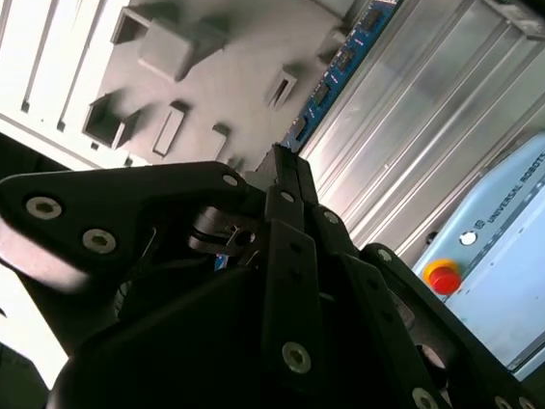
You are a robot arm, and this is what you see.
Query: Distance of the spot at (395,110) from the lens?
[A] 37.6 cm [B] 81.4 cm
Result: A
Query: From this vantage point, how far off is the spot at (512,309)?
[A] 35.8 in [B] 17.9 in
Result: B
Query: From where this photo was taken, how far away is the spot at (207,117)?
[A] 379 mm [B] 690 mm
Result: A
